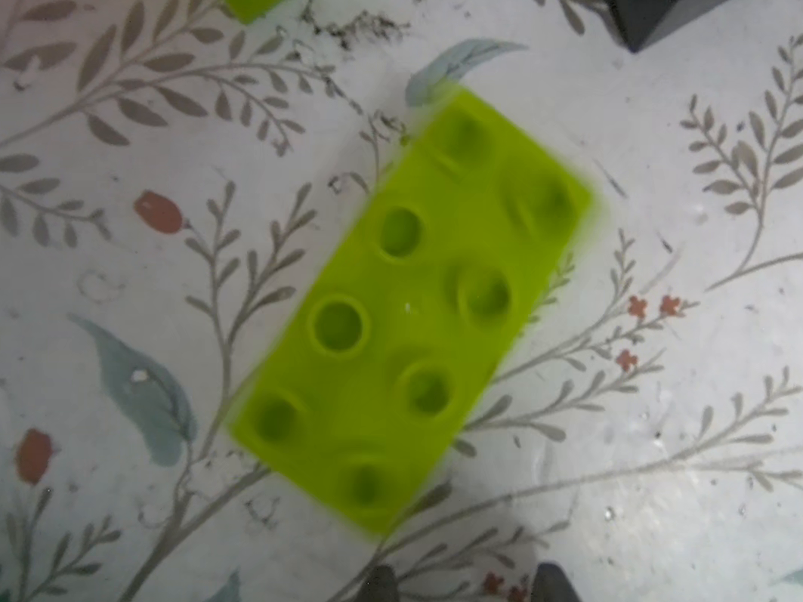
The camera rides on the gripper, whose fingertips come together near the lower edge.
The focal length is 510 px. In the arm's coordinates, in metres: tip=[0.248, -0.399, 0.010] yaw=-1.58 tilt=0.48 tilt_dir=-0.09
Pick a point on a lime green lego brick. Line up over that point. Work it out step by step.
Lime green lego brick: at (353, 407)
Where the gripper would land: (472, 584)
Offset right in the picture ~ -0.021 m
Offset up in the picture ~ 0.034 m
Picture right, in the arm's axes = (cos(yaw), sin(yaw)) = (cos(-1.58), sin(-1.58)) = (-0.009, -1.000)
Picture up, in the arm's axes = (-sin(yaw), cos(yaw)) = (1.000, -0.009)
Move = offset right * picture right + offset up * picture up = -0.021 * (-0.009, -1.000) + 0.034 * (1.000, -0.009) = (0.034, 0.021) m
New position = tip + move = (0.248, -0.399) + (0.034, 0.021) = (0.282, -0.378) m
Distance to move = sqrt(0.034**2 + 0.021**2) = 0.040 m
Lined up before moving (within 0.02 m)? 0.040 >= 0.02, so no
